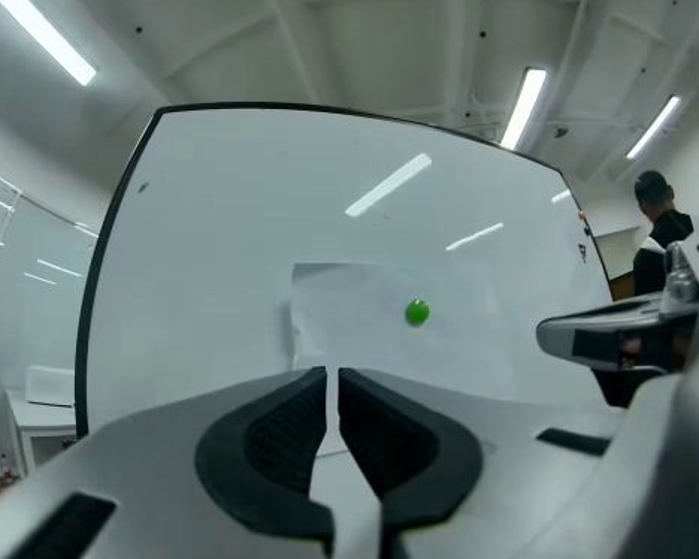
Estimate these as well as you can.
checking depth order, the spot at pixel (220, 156) or the spot at pixel (326, 446) nearer the camera?
=> spot at pixel (326, 446)
What's the depth of the spot at pixel (303, 177) in this frame? Measure in cm. Number only.
=> 32.1
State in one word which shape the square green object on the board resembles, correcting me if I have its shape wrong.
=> Round
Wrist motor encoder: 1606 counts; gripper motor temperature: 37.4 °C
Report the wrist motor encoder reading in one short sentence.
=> The wrist motor encoder reads 1606 counts.
what depth is the point seen at (368, 317) at
Measure in cm. Number only.
=> 27.8
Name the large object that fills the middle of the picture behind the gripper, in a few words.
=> A whiteboard with a dark frame
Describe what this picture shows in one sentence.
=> A gripper with black fingertips points toward a whiteboard that has a white sheet and a green round object on it, while a person stands off to the right under ceiling lights.
